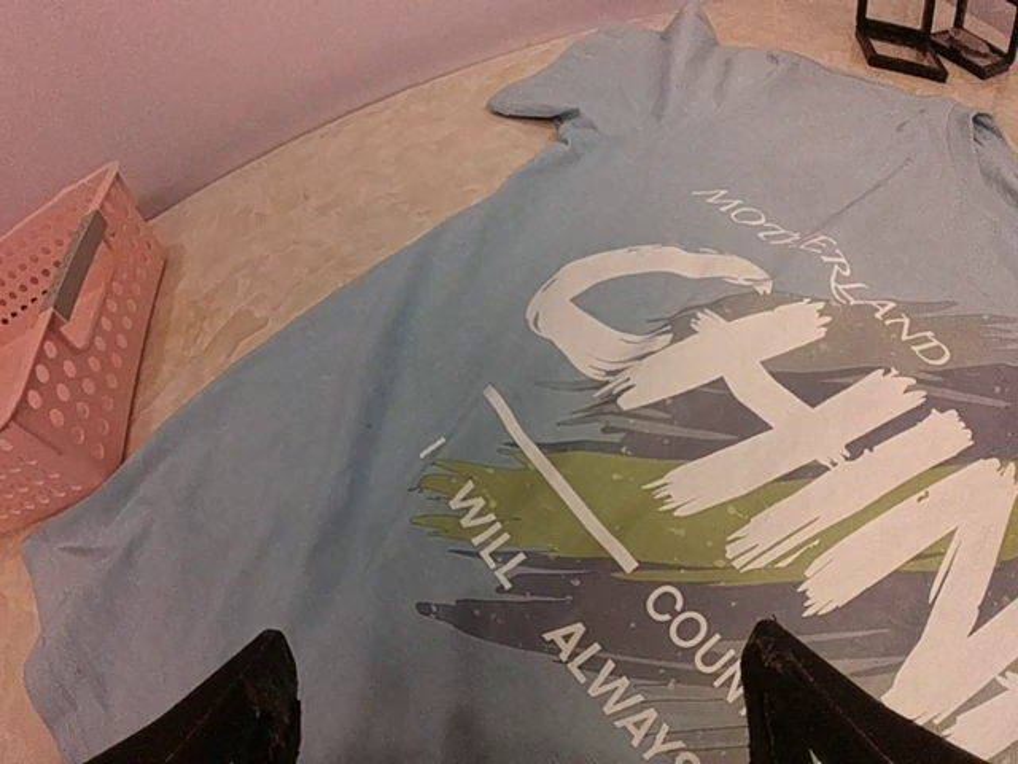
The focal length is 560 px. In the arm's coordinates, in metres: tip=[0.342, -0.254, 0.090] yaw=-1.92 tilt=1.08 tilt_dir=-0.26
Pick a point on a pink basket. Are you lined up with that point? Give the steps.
Pink basket: pixel (83, 263)
Spot straight below the gripper: (563, 688)
Error right in the image ≈ -0.226 m
Error up in the image ≈ 0.175 m
Image right, in the arm's axes = (cos(yaw), sin(yaw)) = (cos(-1.92), sin(-1.92)) = (-0.342, -0.940)
Image up, in the arm's axes = (-sin(yaw), cos(yaw)) = (0.940, -0.342)
Move = error right * image right + error up * image up = -0.226 * (-0.342, -0.940) + 0.175 * (0.940, -0.342) = (0.242, 0.153) m
New position = tip + move = (0.342, -0.254) + (0.242, 0.153) = (0.584, -0.101) m
Distance to move = sqrt(0.242^2 + 0.153^2) = 0.286 m
Lined up (within 0.02 m)? 0.286 >= 0.02, so no
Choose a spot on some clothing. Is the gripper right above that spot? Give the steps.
Clothing: pixel (684, 393)
Spot straight below the gripper: (563, 688)
Error right in the image ≈ 0.054 m
Error up in the image ≈ 0.101 m
Image right, in the arm's axes = (cos(yaw), sin(yaw)) = (cos(-1.92), sin(-1.92)) = (-0.342, -0.940)
Image up, in the arm's axes = (-sin(yaw), cos(yaw)) = (0.940, -0.342)
Move = error right * image right + error up * image up = 0.054 * (-0.342, -0.940) + 0.101 * (0.940, -0.342) = (0.076, -0.085) m
New position = tip + move = (0.342, -0.254) + (0.076, -0.085) = (0.418, -0.339) m
Distance to move = sqrt(0.076^2 + (-0.085)^2) = 0.114 m
Lined up (within 0.02 m)? 0.114 >= 0.02, so no
